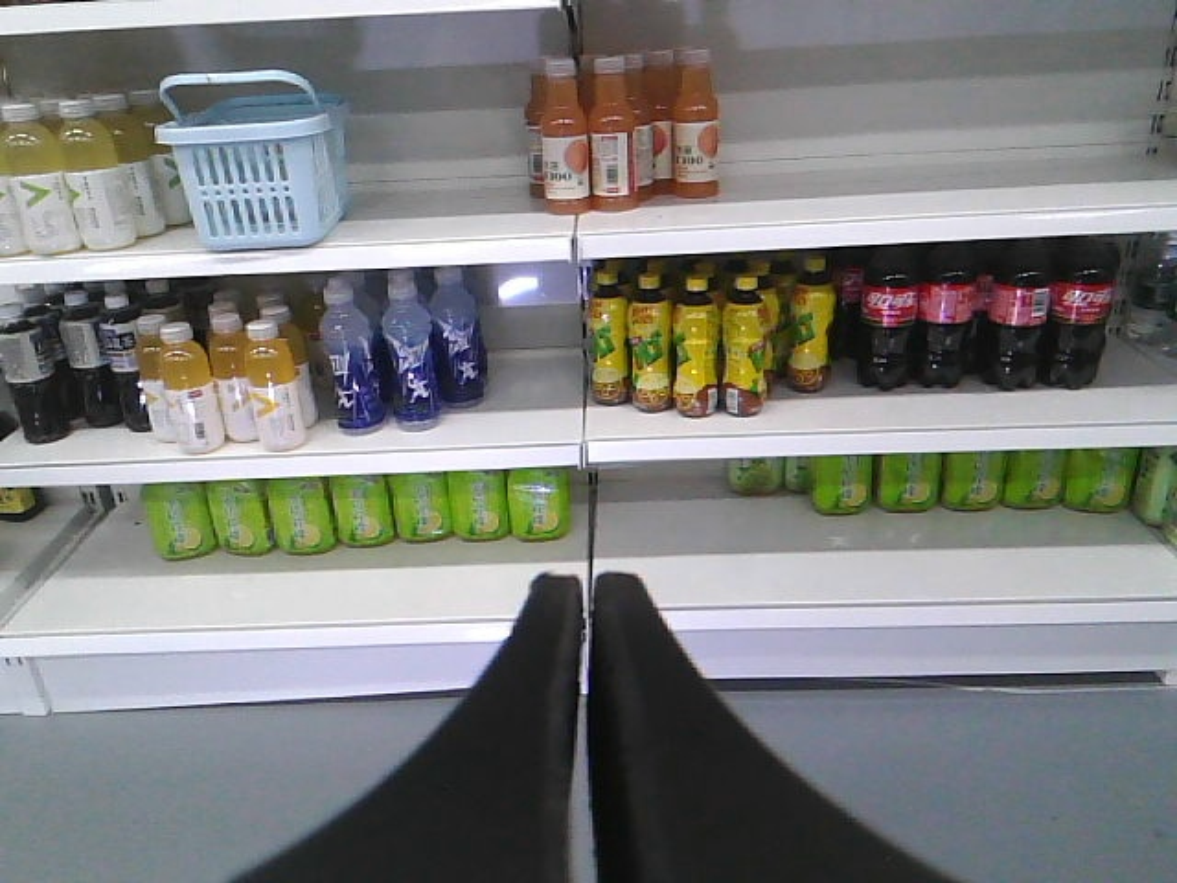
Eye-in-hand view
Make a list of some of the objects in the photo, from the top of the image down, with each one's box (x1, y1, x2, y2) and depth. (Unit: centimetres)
1. orange juice bottle: [673, 48, 719, 199], 127.6 cm
2. orange juice bottle: [588, 55, 638, 212], 121.9 cm
3. orange juice bottle: [541, 57, 592, 215], 121.7 cm
4. light blue basket: [156, 70, 348, 250], 111.2 cm
5. dark cola bottle: [857, 247, 918, 390], 132.5 cm
6. blue bottle: [429, 267, 487, 407], 139.1 cm
7. blue bottle: [320, 276, 386, 434], 129.4 cm
8. blue bottle: [383, 278, 441, 430], 129.6 cm
9. white shelf: [585, 338, 1177, 465], 131.7 cm
10. white shelf: [0, 350, 583, 486], 139.7 cm
11. green can: [1063, 449, 1138, 513], 146.2 cm
12. green can: [1002, 449, 1065, 510], 148.5 cm
13. green can: [942, 451, 1006, 511], 149.4 cm
14. green can: [811, 454, 874, 515], 150.4 cm
15. green can: [508, 467, 572, 541], 149.0 cm
16. green can: [388, 473, 452, 543], 151.8 cm
17. green can: [329, 475, 395, 546], 149.6 cm
18. green can: [267, 478, 337, 556], 148.3 cm
19. green can: [206, 480, 274, 556], 147.9 cm
20. green can: [140, 482, 217, 561], 148.9 cm

